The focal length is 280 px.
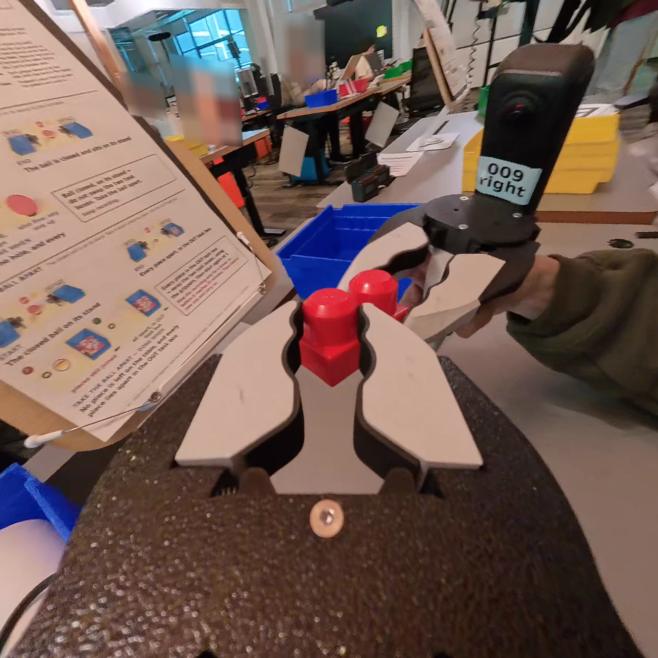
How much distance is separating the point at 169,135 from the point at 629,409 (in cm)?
247.7

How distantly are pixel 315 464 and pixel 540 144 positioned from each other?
12.99 inches

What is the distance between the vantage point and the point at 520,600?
0.04m

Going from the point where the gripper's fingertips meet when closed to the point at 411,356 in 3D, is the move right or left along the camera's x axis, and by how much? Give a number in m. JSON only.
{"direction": "right", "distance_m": 0.028}

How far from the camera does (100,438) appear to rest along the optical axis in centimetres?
25.0

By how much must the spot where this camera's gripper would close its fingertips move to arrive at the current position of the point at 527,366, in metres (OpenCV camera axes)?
(0.250, 0.058, 0.203)

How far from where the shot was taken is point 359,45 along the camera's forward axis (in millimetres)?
4984

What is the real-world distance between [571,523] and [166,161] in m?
0.47

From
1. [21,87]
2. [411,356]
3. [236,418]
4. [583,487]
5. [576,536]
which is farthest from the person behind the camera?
[21,87]

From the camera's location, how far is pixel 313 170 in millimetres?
3321

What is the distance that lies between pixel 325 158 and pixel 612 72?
9.967 feet

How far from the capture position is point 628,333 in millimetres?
225

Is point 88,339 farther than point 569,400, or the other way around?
point 569,400

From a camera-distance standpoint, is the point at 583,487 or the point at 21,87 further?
the point at 21,87

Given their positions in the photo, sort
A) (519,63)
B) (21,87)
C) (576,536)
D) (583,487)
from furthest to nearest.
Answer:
(21,87) → (583,487) → (519,63) → (576,536)

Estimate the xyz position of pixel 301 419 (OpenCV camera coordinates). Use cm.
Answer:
(-0.7, 2.4, 7.4)

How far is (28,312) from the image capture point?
0.24 meters

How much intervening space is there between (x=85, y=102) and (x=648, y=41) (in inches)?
182.43

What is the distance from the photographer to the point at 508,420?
0.233 ft

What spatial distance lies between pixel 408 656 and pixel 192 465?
0.05 meters

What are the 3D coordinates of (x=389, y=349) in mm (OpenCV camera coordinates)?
(21, 7, 95)

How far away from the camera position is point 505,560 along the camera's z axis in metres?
0.04

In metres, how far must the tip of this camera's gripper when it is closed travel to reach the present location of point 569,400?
0.33

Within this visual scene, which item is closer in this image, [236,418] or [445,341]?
[236,418]

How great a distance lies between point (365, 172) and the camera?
0.83 meters

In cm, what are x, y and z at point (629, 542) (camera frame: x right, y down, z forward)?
(23.9, 17.0, 22.0)

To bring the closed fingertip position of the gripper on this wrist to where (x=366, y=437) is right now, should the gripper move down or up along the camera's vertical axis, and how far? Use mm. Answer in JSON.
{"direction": "down", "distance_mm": 38}
